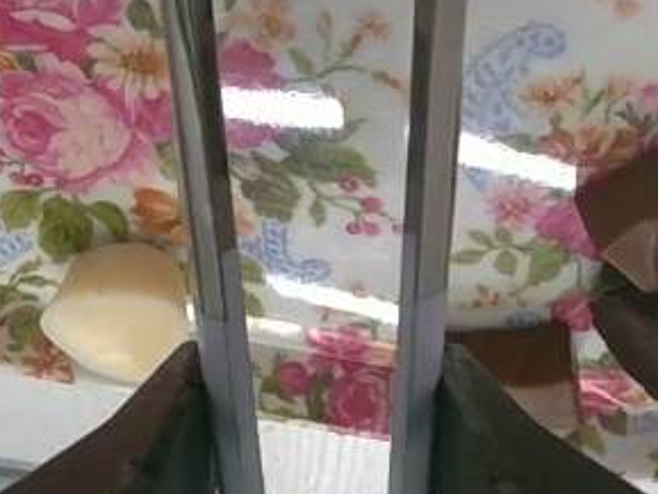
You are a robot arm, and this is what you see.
[request] How far back from the lens is the spot at pixel (490, 196)? Give it in cm. Answer in a sentence.
[reply] The spot at pixel (490, 196) sits about 19.8 cm away.
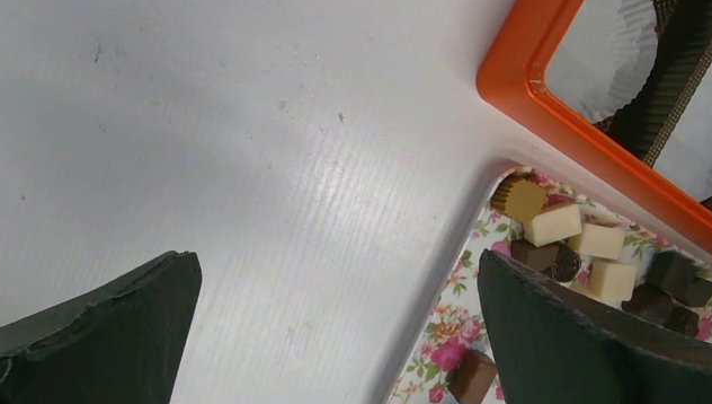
[request] How far back from the lens is the spot at pixel (655, 247)? Give it in cm. Answer in a sentence.
[reply] The spot at pixel (655, 247) sits about 36.8 cm away.
